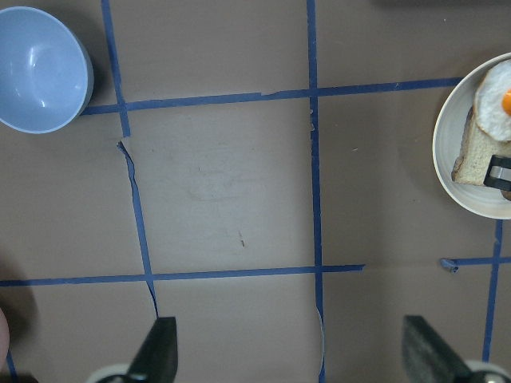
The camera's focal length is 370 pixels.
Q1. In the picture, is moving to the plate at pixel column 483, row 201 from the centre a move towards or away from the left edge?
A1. away from

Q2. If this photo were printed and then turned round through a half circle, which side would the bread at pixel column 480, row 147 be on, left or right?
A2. left

